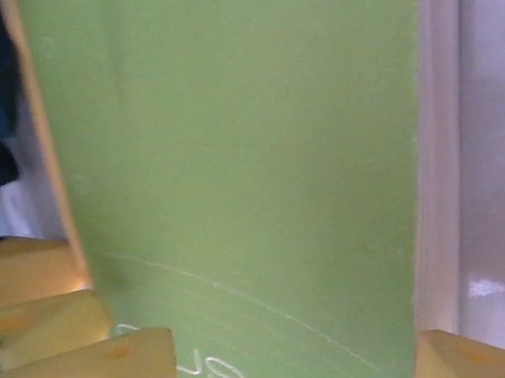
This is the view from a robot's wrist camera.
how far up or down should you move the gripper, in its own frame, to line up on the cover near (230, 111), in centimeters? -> 3.6 centimeters up
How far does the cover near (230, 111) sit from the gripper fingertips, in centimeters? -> about 5.8 centimeters
